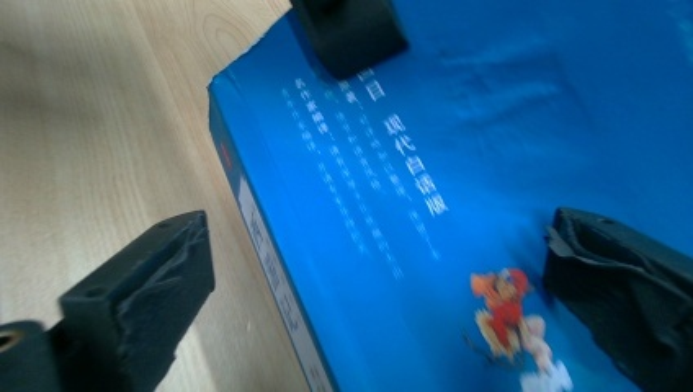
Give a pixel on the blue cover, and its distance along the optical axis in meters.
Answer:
[456,164], 0.098 meters

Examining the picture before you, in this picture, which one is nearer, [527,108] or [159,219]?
[527,108]

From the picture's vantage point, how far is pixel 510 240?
3.72 inches

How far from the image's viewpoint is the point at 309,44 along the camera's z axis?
0.346ft

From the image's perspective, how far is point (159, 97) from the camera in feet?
0.640

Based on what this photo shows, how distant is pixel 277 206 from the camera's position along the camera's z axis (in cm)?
10.1

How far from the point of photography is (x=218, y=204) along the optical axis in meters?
0.161

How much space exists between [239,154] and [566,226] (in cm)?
8.6

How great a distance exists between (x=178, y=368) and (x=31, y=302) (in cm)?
5.9

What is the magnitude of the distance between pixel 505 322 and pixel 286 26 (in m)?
0.104

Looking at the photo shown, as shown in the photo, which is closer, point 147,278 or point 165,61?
point 147,278

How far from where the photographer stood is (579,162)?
9.2 cm

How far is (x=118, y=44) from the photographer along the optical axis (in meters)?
0.216

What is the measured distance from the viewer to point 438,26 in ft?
0.314

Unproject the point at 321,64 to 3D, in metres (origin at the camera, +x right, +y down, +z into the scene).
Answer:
(-0.007, -0.039, 0.105)

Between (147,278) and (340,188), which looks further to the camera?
(340,188)

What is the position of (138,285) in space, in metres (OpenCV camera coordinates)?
(-0.035, 0.015, 0.060)

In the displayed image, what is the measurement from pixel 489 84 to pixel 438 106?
1.5 cm
